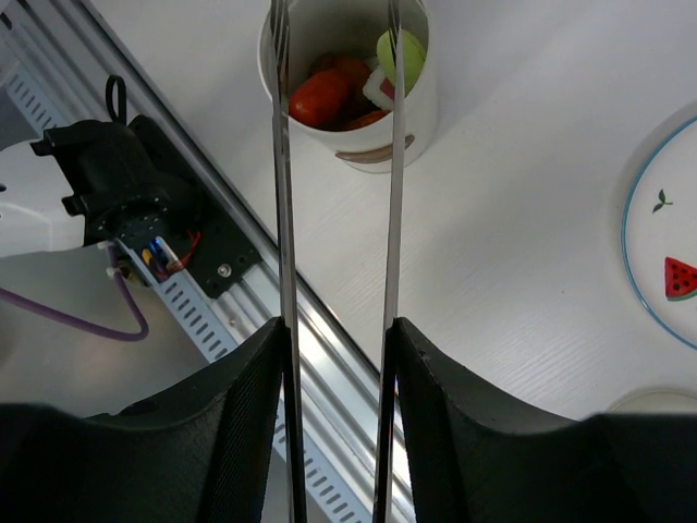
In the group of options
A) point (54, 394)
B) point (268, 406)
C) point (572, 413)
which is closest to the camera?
point (268, 406)

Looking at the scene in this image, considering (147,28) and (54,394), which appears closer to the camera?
(147,28)

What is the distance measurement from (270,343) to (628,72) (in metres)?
0.375

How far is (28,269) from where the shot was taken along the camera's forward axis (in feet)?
1.636

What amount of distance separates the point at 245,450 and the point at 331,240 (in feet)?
1.079

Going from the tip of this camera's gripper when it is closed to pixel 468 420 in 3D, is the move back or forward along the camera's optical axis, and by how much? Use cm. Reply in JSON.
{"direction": "back", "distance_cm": 8.0}

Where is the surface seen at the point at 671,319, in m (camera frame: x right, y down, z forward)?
(0.257, 0.043, 0.335)

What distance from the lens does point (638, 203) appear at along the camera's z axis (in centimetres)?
33.6

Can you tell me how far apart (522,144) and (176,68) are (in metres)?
0.348

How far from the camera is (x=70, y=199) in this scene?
0.283m

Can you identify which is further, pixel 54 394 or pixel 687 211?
pixel 54 394

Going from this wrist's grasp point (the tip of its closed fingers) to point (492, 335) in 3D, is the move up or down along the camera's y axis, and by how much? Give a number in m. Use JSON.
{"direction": "down", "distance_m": 0.042}

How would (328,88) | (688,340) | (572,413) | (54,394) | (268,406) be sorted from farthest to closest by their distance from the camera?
1. (54,394)
2. (572,413)
3. (688,340)
4. (328,88)
5. (268,406)

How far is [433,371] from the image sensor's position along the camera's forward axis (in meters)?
0.098

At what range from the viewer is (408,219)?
0.390 meters

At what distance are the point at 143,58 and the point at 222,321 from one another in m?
0.289

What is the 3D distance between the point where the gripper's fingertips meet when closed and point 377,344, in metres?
0.264

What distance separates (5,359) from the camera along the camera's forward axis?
1.699 feet

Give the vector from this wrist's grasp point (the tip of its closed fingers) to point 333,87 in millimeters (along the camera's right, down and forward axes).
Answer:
(-6, -138, 134)

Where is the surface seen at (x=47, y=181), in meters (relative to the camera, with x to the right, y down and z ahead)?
(-0.199, -0.056, 0.279)

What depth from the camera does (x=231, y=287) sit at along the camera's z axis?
43.5cm

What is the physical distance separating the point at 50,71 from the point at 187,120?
17.9 centimetres

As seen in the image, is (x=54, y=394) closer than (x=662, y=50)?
No

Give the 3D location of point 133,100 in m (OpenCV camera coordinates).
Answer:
(-0.228, -0.174, 0.449)

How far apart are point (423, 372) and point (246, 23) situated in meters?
0.425

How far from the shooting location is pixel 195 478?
59 millimetres

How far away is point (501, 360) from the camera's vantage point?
380 millimetres
